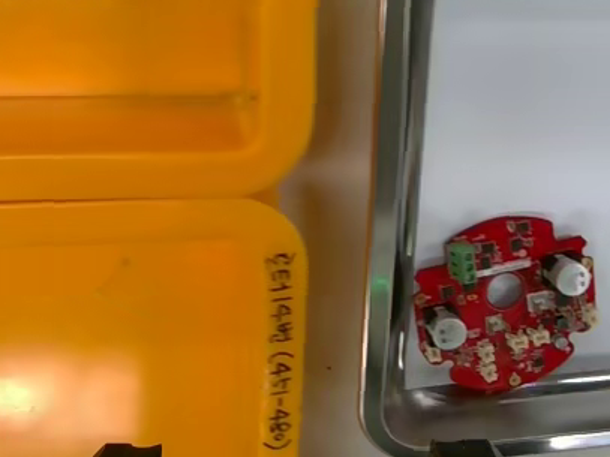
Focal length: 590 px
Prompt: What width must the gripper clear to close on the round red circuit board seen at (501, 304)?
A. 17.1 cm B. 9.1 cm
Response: B. 9.1 cm

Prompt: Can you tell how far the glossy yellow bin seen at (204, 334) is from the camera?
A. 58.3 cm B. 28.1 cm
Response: B. 28.1 cm

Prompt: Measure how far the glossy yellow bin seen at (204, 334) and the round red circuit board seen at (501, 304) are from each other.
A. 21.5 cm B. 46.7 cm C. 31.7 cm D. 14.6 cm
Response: D. 14.6 cm

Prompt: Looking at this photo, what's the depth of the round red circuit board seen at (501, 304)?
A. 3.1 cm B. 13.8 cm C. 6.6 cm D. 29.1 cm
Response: D. 29.1 cm

